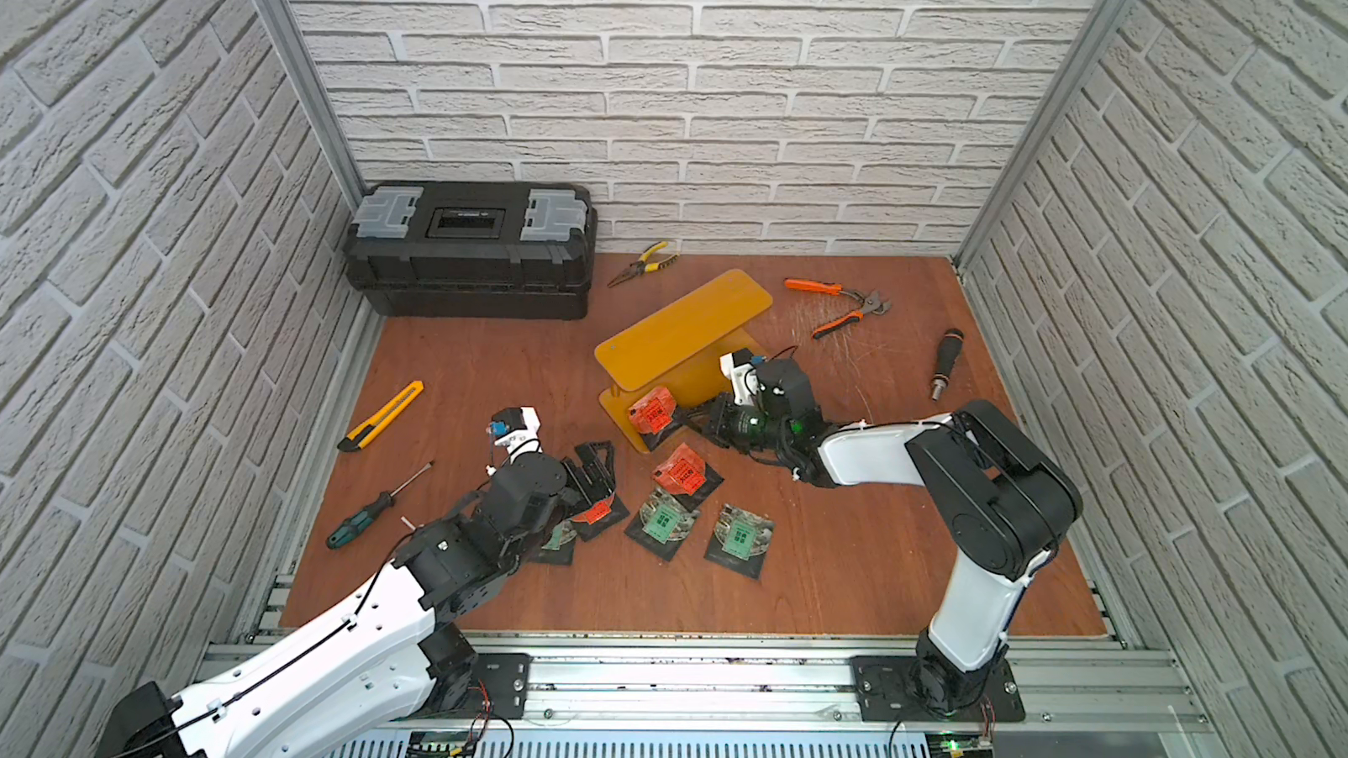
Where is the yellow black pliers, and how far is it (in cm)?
(628, 273), 119.8 cm
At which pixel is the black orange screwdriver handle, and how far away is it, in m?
(952, 341), 1.080 m
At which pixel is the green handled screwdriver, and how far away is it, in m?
(355, 525), 0.862 m
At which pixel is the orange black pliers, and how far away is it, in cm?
(871, 304), 114.5 cm
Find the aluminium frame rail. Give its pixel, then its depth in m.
(574, 691), 0.768 m
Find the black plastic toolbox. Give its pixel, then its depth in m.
(514, 251), 0.998 m
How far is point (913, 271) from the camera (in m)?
1.224
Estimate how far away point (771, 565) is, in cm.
85.4
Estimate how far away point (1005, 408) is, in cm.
101.6
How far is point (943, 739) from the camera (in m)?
0.748
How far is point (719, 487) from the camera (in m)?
0.924
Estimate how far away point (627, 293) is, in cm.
118.2
